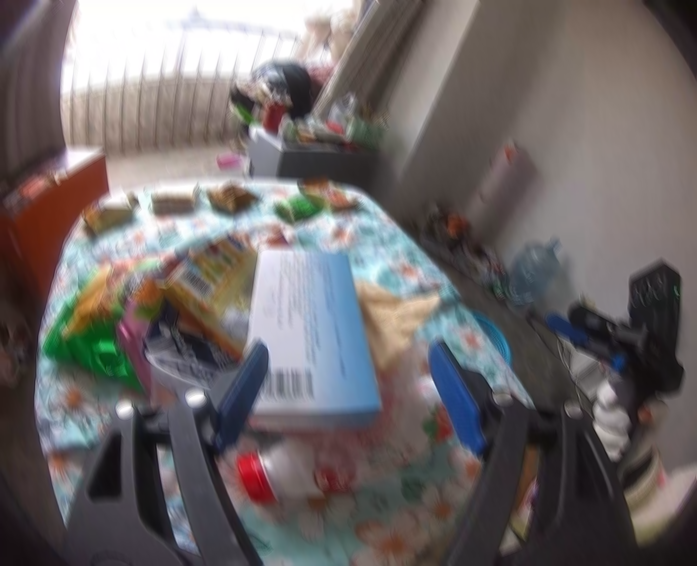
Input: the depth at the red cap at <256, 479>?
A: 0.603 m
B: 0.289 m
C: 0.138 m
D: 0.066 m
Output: C: 0.138 m
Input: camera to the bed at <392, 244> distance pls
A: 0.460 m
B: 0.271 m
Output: A: 0.460 m
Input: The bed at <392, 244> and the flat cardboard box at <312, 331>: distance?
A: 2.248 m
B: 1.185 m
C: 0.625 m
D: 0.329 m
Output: D: 0.329 m
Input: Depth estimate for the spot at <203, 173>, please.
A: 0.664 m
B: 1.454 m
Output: B: 1.454 m
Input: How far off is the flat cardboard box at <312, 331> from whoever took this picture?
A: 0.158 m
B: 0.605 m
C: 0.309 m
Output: A: 0.158 m
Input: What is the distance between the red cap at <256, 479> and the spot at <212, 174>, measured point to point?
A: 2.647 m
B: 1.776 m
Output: B: 1.776 m
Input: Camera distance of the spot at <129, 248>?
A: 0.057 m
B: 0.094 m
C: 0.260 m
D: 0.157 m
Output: C: 0.260 m
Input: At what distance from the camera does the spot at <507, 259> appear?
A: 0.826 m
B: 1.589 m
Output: B: 1.589 m
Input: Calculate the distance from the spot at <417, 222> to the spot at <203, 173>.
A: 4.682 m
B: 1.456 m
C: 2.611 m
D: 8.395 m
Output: B: 1.456 m
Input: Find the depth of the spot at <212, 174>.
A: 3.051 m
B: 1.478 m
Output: B: 1.478 m
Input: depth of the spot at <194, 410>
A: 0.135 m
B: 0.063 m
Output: B: 0.063 m
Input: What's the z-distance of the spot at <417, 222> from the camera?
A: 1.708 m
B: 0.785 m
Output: A: 1.708 m
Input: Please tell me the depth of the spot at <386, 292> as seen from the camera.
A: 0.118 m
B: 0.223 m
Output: B: 0.223 m
